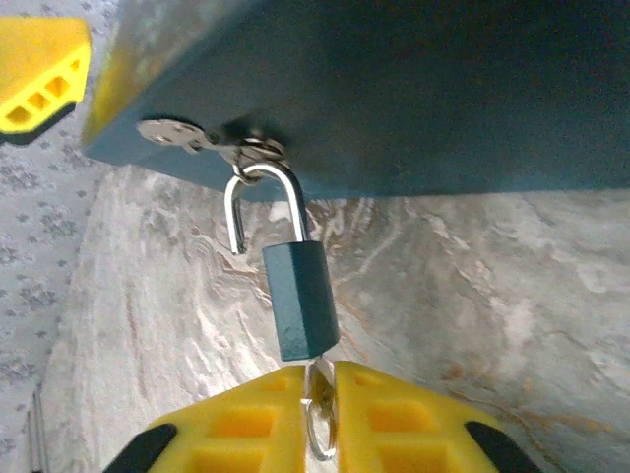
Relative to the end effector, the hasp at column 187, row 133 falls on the left.
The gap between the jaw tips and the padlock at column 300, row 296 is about 2.6 centimetres.
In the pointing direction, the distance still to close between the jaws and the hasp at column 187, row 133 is 2.5 centimetres.
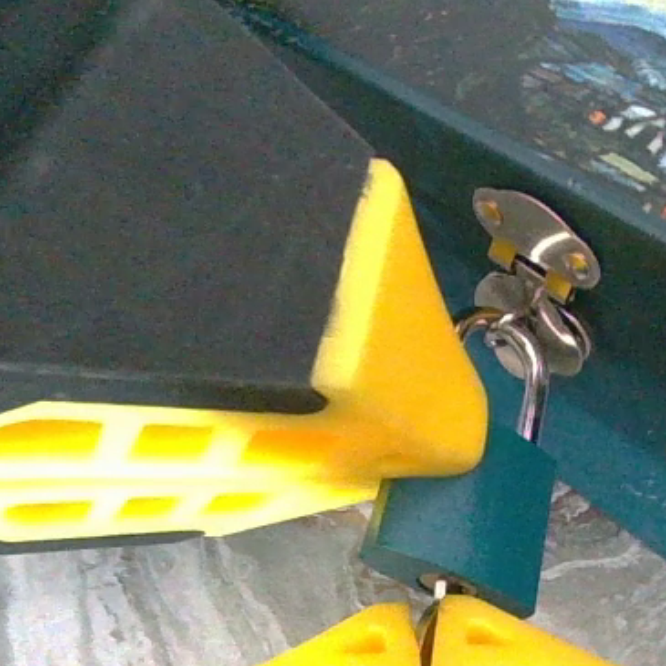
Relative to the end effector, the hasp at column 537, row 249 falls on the right.
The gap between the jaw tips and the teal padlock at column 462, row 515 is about 1.7 centimetres.
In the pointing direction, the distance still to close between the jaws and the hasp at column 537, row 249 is 3.2 centimetres.
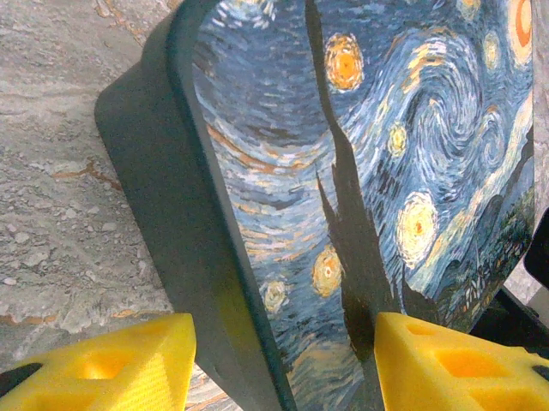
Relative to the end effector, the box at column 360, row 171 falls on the right.
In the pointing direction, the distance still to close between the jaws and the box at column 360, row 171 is 0.8 centimetres.
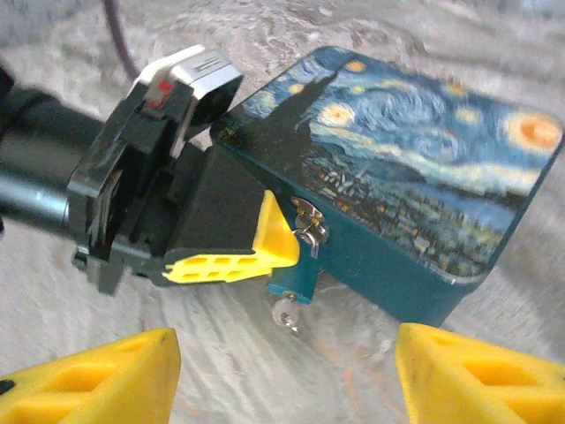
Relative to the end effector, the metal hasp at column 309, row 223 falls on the right.
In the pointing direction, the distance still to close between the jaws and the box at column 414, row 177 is 9.9 centimetres.
